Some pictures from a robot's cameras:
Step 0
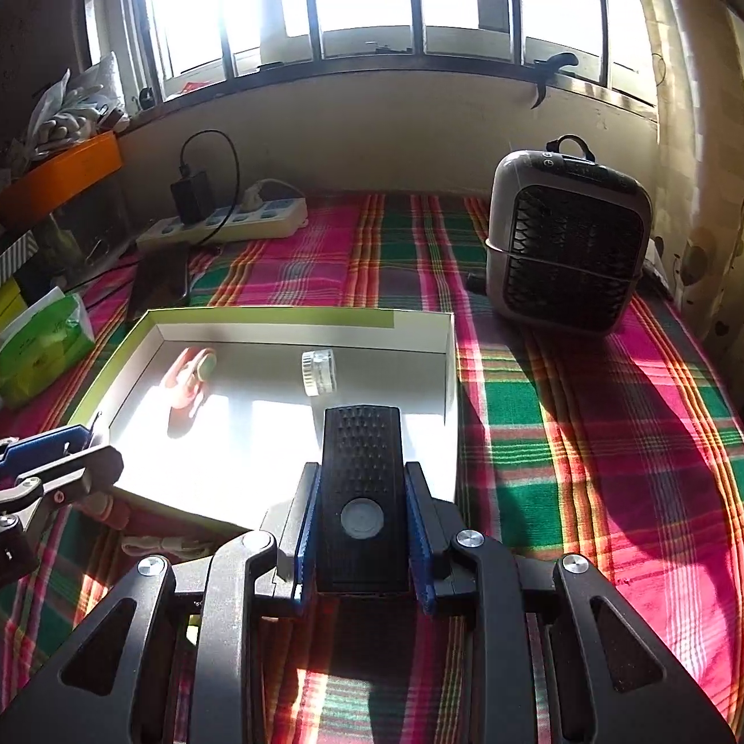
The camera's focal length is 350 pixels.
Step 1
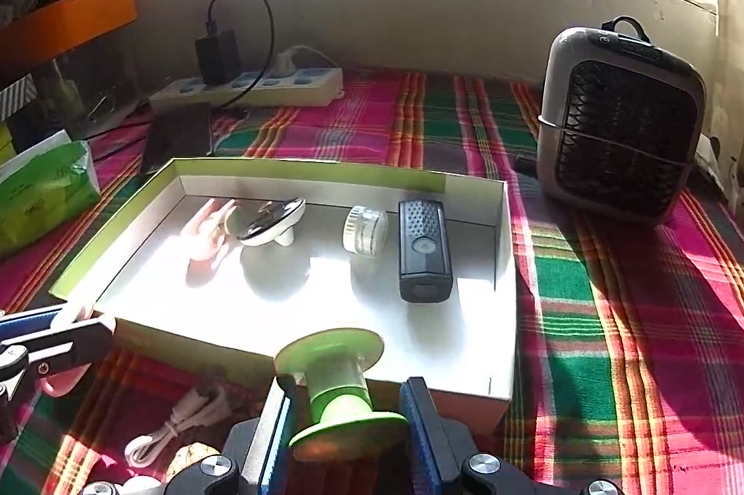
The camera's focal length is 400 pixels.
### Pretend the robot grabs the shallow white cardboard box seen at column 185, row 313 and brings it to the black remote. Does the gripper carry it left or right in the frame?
right

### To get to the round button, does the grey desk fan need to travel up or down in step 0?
down

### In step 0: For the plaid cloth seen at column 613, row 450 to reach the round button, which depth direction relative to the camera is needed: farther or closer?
closer

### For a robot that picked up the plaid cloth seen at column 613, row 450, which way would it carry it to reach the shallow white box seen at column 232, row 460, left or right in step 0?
left

